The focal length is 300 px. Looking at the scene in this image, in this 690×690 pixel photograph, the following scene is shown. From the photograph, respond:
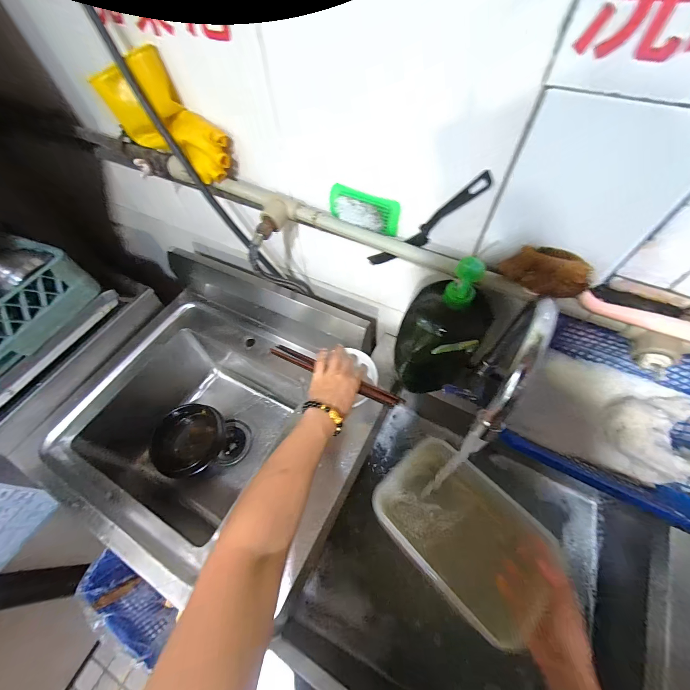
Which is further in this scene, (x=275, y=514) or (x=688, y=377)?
(x=688, y=377)

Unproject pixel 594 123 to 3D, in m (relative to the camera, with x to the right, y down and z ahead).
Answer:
(0.234, -0.209, 0.285)

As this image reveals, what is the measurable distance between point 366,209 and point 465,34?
191mm

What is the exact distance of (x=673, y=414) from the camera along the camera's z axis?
40.5cm

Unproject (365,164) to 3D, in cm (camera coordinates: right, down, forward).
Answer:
(2.8, -24.7, 41.4)

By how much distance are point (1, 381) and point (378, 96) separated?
2.567 ft

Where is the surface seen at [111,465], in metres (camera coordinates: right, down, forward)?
(-0.473, 0.243, 0.613)

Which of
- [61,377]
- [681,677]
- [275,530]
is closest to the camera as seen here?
[275,530]

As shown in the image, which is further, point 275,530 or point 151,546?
point 151,546

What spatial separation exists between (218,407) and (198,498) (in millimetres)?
220

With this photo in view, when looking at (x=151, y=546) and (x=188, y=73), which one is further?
(x=151, y=546)

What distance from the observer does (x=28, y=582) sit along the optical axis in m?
0.77

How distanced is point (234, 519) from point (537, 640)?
366 millimetres

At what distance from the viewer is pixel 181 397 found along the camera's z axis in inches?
31.31

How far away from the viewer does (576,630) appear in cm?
32.6

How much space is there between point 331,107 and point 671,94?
0.32 m

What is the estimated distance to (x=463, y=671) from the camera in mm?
492

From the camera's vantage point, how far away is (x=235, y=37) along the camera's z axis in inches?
13.56

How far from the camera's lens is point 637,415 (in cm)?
40.0

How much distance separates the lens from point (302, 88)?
1.214 ft

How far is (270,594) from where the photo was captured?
0.26 m

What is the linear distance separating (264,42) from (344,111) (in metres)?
0.11

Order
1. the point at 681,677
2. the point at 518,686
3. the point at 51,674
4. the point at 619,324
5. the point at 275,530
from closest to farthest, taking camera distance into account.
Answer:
the point at 275,530, the point at 619,324, the point at 681,677, the point at 518,686, the point at 51,674
